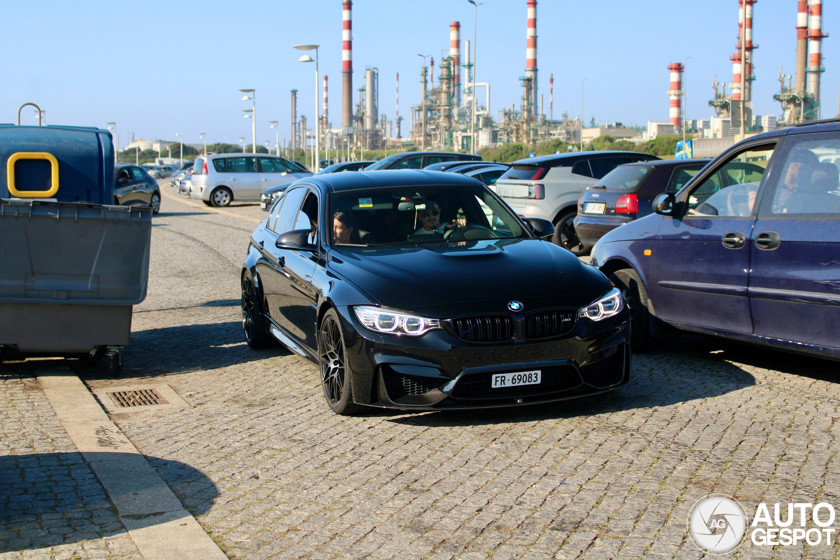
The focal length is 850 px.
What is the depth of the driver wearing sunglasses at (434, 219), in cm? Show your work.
Opposite edges: (419, 219), (459, 219)
Actual size ≈ 28.4 cm
Size in pixels = 459 - 419 = 40 px
Depth = focal length × actual size / size in pixels = 850 × 28.4 / 40 = 603.5 cm
